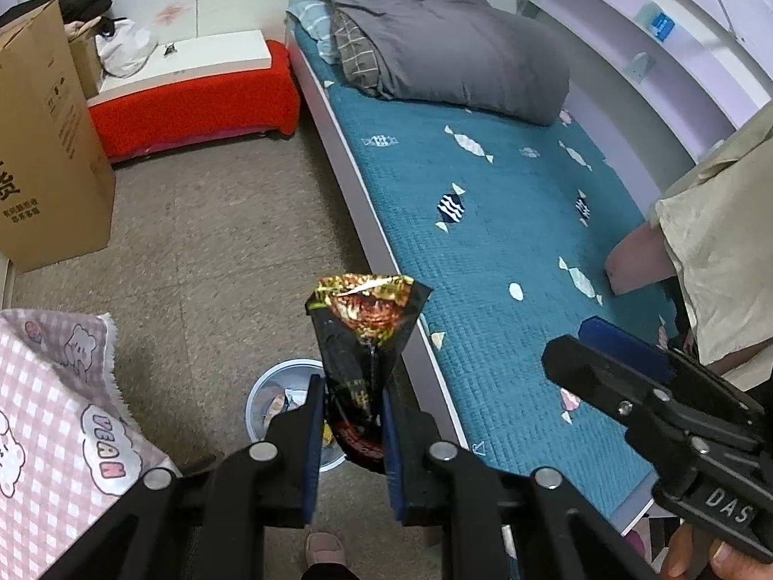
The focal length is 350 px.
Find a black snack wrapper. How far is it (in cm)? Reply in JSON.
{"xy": [363, 316], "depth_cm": 11.8}
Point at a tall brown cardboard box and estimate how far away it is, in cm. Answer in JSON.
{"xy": [59, 189], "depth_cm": 71.9}
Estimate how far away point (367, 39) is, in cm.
77.7
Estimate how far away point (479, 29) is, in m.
0.785
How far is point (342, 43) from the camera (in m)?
0.820
